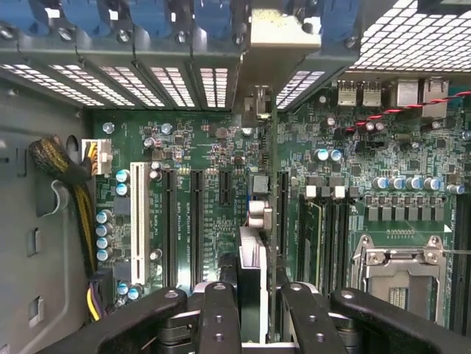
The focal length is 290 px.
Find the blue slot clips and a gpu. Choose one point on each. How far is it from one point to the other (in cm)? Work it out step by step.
Blue slot clips: at (89, 15), depth ≈ 9.1 cm
Gpu: at (253, 266), depth ≈ 12.1 cm
Difference in the image plane ≈ 10.4 cm
Depth difference = 12.1 - 9.1 = 3.0 cm
Distance = √(difference in the image plane² + depth difference²) = √(10.4² + 3.0²) = 10.8 cm
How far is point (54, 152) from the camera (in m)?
0.14
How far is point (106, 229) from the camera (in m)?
0.20
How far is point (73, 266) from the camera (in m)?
0.19
